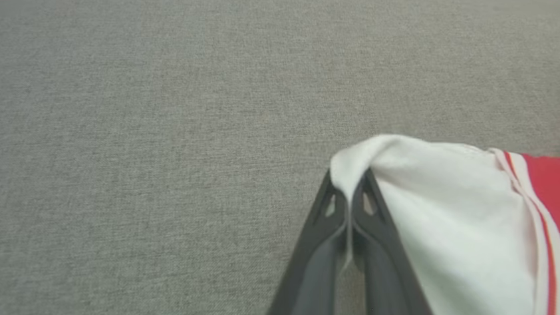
### If I'm looking through this camera, how far away is the spot at pixel <151, 72>?
approximately 23.7 cm

### The spot at pixel <102, 275> — depth?
approximately 16.4 cm

### The spot at pixel <151, 268> and the spot at pixel <116, 35>: which of them is farther from the lens?
the spot at pixel <116, 35>

